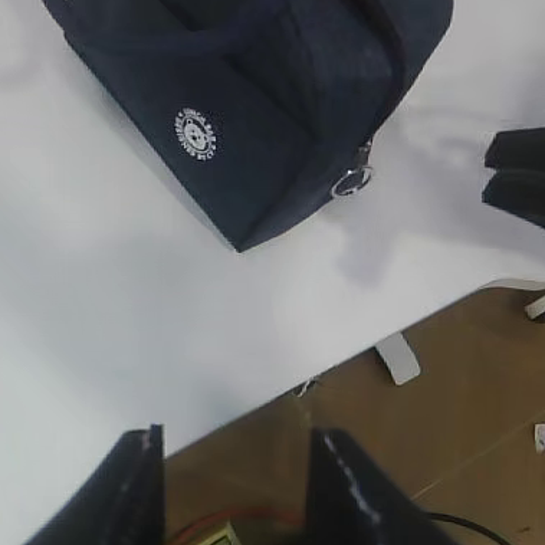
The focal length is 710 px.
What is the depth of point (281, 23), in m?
0.346
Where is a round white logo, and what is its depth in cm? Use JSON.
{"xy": [194, 133], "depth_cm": 44.4}
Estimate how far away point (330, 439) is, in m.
0.111
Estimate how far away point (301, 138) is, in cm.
38.8
